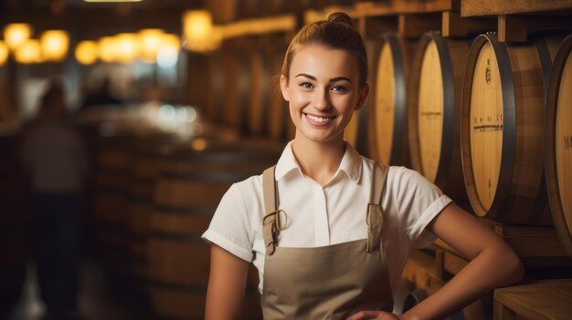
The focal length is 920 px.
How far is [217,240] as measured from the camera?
238 centimetres

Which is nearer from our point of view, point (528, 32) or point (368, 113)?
point (528, 32)

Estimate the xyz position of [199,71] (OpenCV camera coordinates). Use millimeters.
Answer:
(-1358, -1393, 14508)

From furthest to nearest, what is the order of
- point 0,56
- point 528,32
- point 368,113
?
1. point 0,56
2. point 368,113
3. point 528,32

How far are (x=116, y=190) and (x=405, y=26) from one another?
5297 mm

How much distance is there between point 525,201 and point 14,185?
592 cm

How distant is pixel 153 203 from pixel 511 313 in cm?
349

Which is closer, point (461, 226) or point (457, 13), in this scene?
point (461, 226)

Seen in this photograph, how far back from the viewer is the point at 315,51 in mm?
2338

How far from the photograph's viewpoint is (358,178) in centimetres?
241

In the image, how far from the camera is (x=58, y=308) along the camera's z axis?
7152 mm

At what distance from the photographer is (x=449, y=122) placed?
3215mm

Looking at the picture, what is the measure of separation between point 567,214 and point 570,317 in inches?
12.7

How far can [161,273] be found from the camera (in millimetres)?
5512

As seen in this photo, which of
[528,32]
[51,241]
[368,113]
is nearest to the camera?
[528,32]

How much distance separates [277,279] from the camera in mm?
2330

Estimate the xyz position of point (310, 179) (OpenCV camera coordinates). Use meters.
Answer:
(0.06, 0.05, 2.40)

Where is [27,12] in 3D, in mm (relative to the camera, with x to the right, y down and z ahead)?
(-4965, -2847, 17750)

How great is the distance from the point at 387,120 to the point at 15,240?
4853 mm

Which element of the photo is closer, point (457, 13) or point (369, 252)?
point (369, 252)

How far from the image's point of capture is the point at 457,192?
131 inches

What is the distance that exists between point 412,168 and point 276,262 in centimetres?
142

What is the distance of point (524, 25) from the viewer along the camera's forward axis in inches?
107
